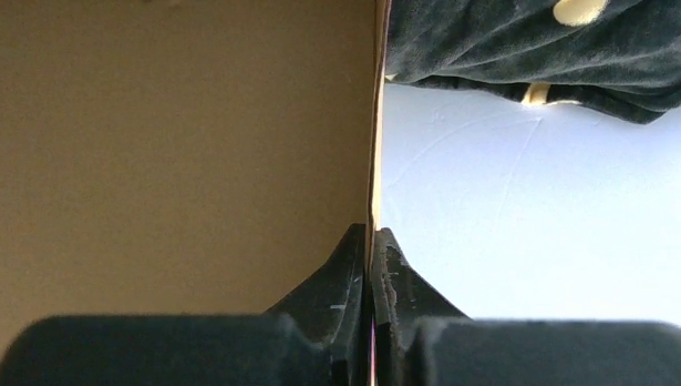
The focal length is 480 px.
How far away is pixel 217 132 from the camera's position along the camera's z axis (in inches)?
6.44

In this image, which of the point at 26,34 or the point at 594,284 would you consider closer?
the point at 26,34

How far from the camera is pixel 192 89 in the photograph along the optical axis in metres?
0.16

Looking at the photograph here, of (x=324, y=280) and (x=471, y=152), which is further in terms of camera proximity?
(x=471, y=152)

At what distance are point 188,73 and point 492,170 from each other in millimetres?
478

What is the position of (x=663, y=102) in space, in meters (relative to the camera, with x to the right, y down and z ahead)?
(0.359, -0.100, 0.504)

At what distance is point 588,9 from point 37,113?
1.355 feet

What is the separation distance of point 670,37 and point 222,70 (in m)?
0.43

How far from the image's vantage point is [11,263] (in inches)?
6.66

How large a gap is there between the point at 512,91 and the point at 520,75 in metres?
0.07

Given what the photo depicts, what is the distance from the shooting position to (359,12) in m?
0.16

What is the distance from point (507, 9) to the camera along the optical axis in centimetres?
39.5

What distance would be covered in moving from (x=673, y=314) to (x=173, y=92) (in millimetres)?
597

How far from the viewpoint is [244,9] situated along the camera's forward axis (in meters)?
0.16

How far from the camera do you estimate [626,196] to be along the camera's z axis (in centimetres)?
54.7

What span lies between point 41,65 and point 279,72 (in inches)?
3.18

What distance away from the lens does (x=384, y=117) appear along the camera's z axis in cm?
60.3

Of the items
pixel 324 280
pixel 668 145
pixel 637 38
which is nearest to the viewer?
pixel 324 280

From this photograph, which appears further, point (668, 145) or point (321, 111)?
point (668, 145)

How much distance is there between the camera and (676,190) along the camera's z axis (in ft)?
1.76

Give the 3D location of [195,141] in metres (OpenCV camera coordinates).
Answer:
(-0.049, -0.017, 0.164)

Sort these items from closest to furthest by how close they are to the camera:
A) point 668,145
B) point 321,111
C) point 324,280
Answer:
1. point 324,280
2. point 321,111
3. point 668,145

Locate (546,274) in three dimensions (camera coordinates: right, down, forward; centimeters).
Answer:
(24.5, 9.7, 55.6)
